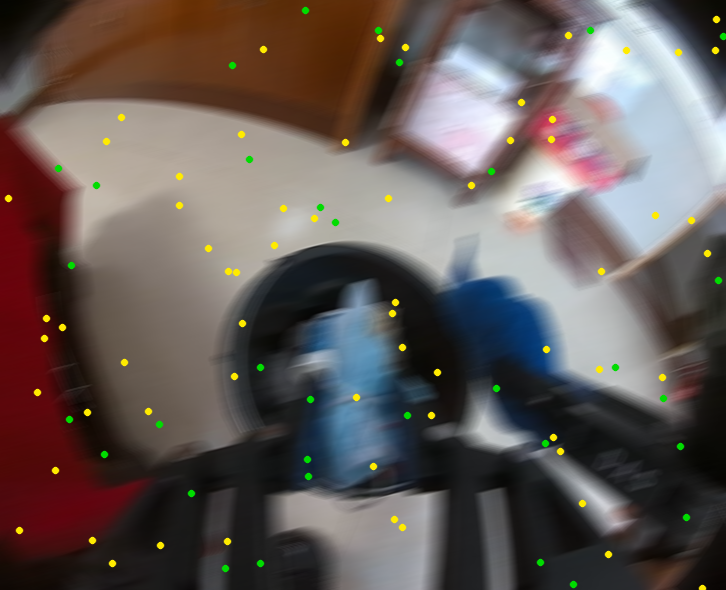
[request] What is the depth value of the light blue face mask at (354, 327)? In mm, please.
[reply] roughly 111 mm
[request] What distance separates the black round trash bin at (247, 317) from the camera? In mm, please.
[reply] roughly 226 mm
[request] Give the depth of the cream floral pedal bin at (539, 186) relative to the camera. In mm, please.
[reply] roughly 676 mm
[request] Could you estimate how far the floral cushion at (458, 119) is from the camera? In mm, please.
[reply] roughly 552 mm
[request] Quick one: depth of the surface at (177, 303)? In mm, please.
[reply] roughly 440 mm
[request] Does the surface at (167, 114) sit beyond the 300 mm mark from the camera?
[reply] yep
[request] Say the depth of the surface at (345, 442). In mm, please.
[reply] roughly 91 mm
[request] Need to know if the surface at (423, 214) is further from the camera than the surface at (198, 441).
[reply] yep
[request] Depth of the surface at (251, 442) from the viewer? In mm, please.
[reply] roughly 69 mm
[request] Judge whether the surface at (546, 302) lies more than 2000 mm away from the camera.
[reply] nope
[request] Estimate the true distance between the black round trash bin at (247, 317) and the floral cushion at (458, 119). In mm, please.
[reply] roughly 694 mm
